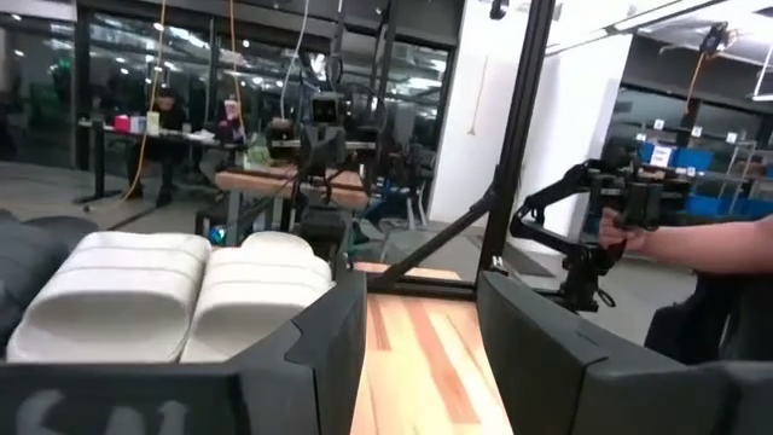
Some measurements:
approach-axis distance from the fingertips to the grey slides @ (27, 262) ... 0.140 metres.
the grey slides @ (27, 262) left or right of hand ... Left.
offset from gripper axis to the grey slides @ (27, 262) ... 0.257 metres to the left, 0.061 metres down.
